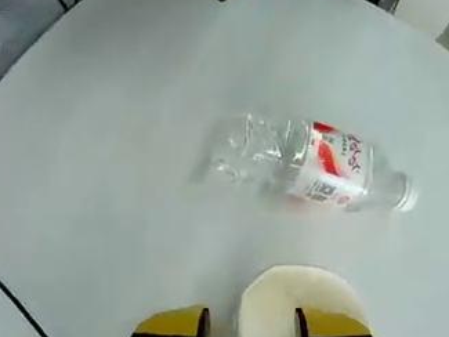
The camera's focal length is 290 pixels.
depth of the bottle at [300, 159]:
19 centimetres
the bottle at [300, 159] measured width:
6 centimetres
